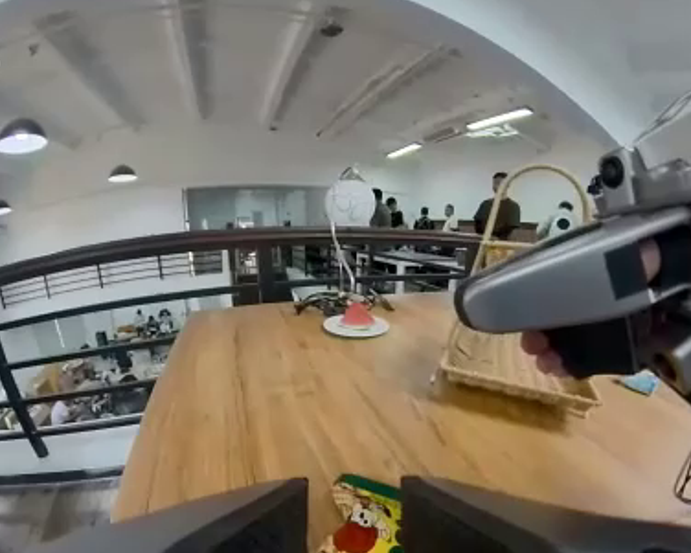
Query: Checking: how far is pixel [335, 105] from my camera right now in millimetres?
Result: 5418 mm
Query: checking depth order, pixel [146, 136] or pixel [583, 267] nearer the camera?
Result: Pixel [583, 267]
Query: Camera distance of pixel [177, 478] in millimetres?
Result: 201 mm
